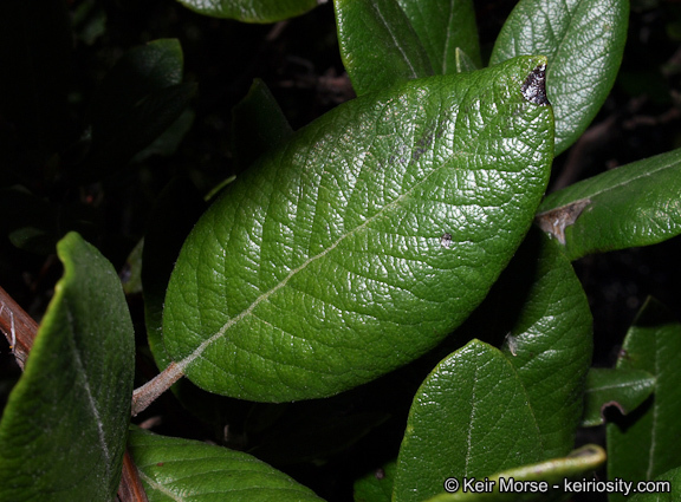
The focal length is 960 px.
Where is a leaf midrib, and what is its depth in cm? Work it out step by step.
Position in the image: (305, 265)
Opposite edges: (177, 364), (464, 151)
Size in pixels = √((464 - 177)² + (364 - 151)²) = 357 px
Real size ≈ 4.8 cm
Distance from the camera = focal length · real size / size in pixels = 960 · 4.8 / 357 = 12.9 cm
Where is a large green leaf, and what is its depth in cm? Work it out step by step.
Position in the image: (362, 238)
Opposite edges: (181, 369), (546, 106)
Size in pixels = √((546 - 181)² + (369 - 106)²) = 450 px
Real size ≈ 5.5 cm
Distance from the camera = focal length · real size / size in pixels = 960 · 5.5 / 450 = 11.7 cm
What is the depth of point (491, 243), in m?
0.114
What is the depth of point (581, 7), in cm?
15.3
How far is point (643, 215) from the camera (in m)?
0.135
